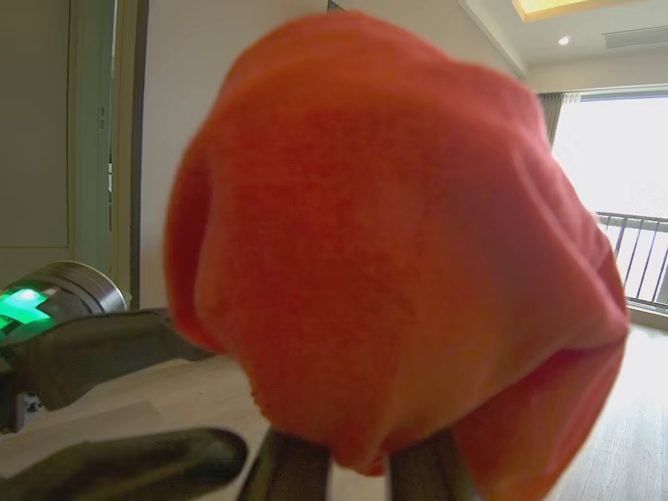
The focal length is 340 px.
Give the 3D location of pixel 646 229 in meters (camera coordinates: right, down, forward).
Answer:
(2.441, -0.166, 2.467)

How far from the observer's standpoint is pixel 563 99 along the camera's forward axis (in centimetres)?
272.3

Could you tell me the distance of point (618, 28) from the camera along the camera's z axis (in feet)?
7.122

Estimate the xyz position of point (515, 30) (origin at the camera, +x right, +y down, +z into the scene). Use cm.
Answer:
(137.4, -166.4, 245.9)

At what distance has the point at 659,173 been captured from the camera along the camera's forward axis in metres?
2.394

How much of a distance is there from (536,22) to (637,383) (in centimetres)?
242.3

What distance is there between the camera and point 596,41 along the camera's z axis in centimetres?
235.4

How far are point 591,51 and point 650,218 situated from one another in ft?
4.559

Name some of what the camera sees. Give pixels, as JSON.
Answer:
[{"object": "clothing", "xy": [387, 236]}]

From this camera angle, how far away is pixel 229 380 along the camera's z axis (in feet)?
3.918

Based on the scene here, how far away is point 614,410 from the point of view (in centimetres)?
120.0

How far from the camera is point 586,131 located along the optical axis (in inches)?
106.95

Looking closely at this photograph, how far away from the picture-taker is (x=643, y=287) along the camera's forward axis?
2501 mm
